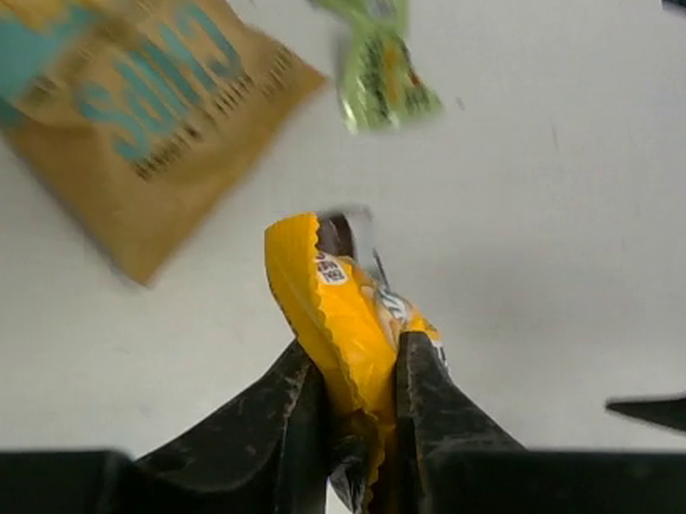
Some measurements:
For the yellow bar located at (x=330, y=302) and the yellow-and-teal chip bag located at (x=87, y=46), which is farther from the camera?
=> yellow-and-teal chip bag
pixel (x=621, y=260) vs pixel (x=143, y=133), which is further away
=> pixel (x=621, y=260)
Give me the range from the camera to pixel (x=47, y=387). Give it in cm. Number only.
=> 44
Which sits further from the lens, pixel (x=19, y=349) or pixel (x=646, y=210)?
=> pixel (x=646, y=210)
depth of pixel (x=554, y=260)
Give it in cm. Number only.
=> 61
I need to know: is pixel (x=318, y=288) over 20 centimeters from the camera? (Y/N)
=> N
